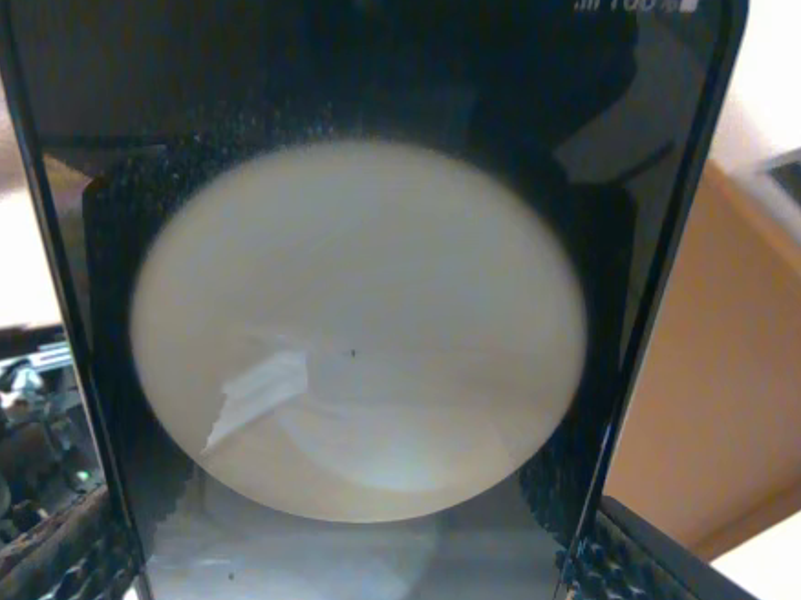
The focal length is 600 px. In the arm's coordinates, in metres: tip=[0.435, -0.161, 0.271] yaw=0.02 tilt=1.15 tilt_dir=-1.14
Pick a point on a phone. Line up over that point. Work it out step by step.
Phone: pixel (364, 172)
Where the gripper would land: (357, 523)
Offset right in the image ≈ 0.031 m
Offset up in the image ≈ 0.032 m
Image right, in the arm's axes = (cos(yaw), sin(yaw)) = (cos(0.02), sin(0.02)) = (1.000, 0.020)
Image up, in the arm's axes = (-sin(yaw), cos(yaw)) = (-0.020, 1.000)
Move = offset right * image right + offset up * image up = 0.031 * (1.000, 0.020) + 0.032 * (-0.020, 1.000) = (0.030, 0.033) m
Goal = tip + move = (0.435, -0.161) + (0.030, 0.033) = (0.465, -0.128) m
Distance to move = sqrt(0.030^2 + 0.033^2) = 0.045 m
Lined up before moving (within 0.02 m)? 0.045 >= 0.02, so no
